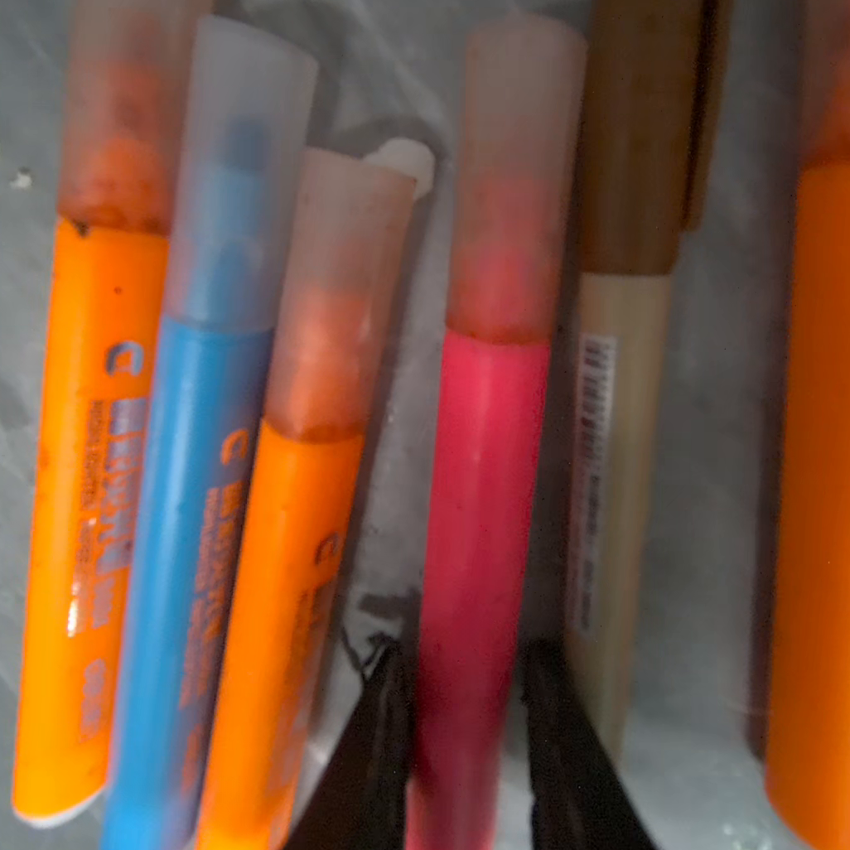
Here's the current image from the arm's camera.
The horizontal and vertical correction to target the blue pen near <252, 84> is 2.6 cm left and 8.5 cm up.
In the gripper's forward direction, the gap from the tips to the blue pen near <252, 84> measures 1.6 cm.
